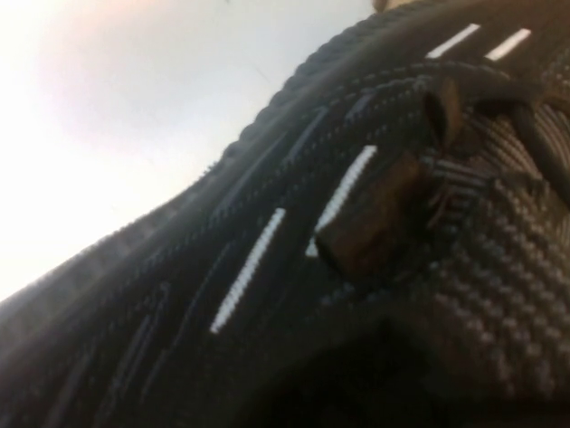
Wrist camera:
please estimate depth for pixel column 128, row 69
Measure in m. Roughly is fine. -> Around 0.35 meters
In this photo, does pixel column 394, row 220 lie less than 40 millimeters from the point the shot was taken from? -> No
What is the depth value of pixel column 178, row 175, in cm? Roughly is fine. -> Around 34 centimeters
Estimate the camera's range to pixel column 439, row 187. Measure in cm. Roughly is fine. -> Around 9 centimeters
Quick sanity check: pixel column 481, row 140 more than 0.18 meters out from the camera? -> No
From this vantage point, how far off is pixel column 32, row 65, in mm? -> Around 350 millimeters
